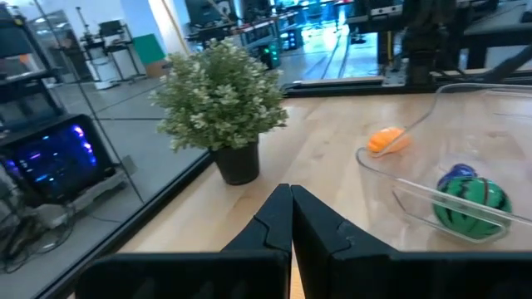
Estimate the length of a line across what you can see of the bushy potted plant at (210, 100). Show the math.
True span ~ 15.5 cm
Edge pixels: (168, 75), (263, 132)
Span in pixels = sqrt((263 - 168)**2 + (132 - 75)**2) = 111 px
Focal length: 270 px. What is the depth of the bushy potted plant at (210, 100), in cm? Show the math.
Depth = focal length * true span / span in pixels = 270 * 15.5 / 111 = 37.7 cm
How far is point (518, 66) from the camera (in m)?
0.552
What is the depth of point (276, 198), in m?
0.092
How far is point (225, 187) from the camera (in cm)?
45.3
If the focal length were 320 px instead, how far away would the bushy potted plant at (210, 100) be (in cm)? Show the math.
Depth = focal length * true span / span in pixels = 320 * 15.5 / 111 = 44.7 cm
